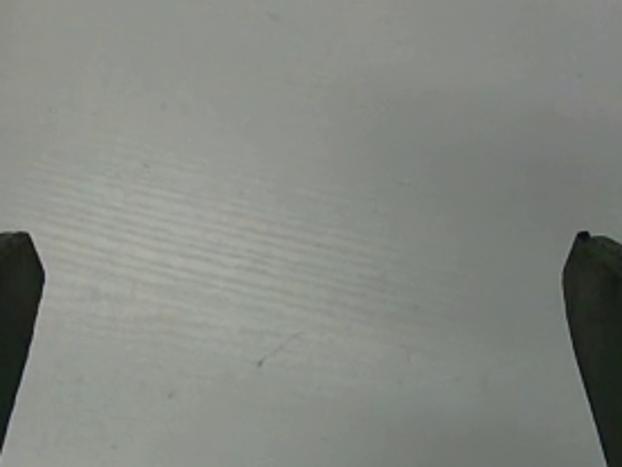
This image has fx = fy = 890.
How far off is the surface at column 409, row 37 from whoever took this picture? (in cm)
36.2 centimeters.

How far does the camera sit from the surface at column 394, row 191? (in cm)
35.2 centimeters.

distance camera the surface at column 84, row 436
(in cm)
34.4 centimeters.

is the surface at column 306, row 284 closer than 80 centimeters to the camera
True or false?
True.

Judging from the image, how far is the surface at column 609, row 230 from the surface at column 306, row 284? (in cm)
12.0 centimeters.

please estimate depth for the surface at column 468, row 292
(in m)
0.346 meters.

